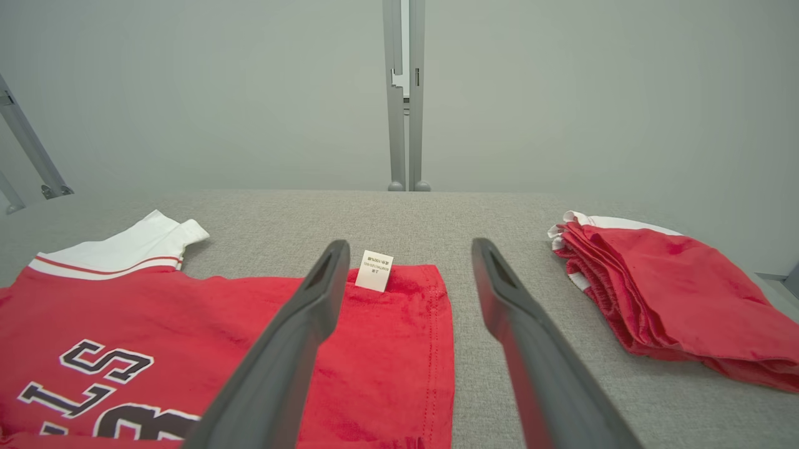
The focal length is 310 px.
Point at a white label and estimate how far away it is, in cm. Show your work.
Location: (376, 262)
Edges: (369, 289), (379, 253)
Size in pixels = sqrt((379 - 369)^2 + (289 - 253)^2) = 37 px
True size: about 3.2 cm
Distance from the camera = focal length * true size / size in pixels = 310 * 3.2 / 37 = 26.8 cm
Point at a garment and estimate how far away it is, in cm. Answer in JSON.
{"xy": [683, 306], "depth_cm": 21.7}
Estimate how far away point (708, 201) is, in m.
0.737
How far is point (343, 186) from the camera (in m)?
0.821
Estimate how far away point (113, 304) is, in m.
0.257
